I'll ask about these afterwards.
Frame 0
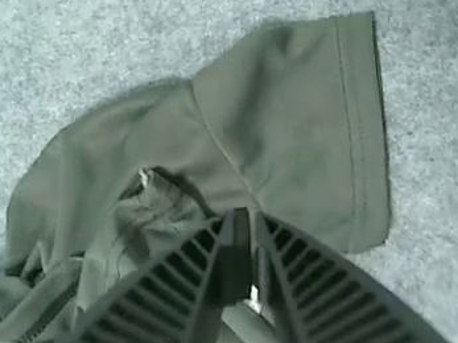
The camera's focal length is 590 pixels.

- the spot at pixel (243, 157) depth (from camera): 292 millimeters
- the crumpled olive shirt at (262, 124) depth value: 293 millimeters
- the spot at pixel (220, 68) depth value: 289 millimeters
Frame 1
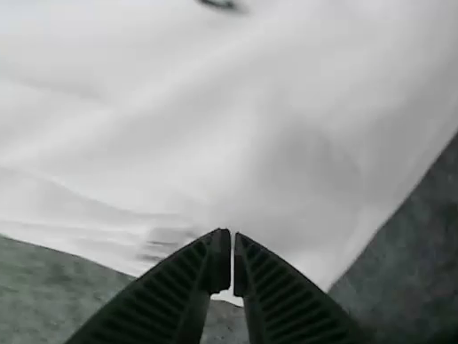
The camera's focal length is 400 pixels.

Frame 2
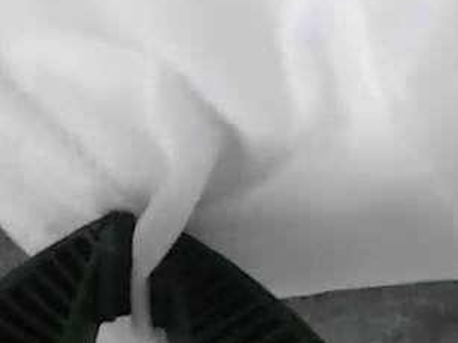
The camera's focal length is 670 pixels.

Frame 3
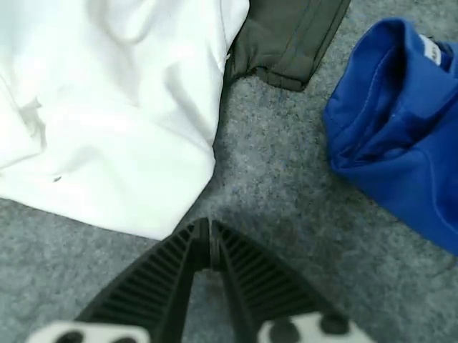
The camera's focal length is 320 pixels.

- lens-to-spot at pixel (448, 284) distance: 157 millimeters
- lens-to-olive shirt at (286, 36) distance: 174 millimeters
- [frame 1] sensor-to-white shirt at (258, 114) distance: 146 millimeters
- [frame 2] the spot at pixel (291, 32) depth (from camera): 93 millimeters
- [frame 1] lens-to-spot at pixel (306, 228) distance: 163 millimeters
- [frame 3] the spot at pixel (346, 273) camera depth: 154 millimeters
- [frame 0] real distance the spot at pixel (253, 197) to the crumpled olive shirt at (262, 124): 36 millimeters
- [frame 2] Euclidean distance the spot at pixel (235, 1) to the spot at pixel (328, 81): 18 millimeters
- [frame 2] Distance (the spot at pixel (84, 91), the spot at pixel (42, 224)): 30 millimeters
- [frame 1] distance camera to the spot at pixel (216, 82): 143 millimeters
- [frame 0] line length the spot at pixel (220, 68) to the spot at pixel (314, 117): 52 millimeters
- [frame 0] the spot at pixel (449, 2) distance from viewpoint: 273 millimeters
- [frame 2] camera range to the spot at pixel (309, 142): 104 millimeters
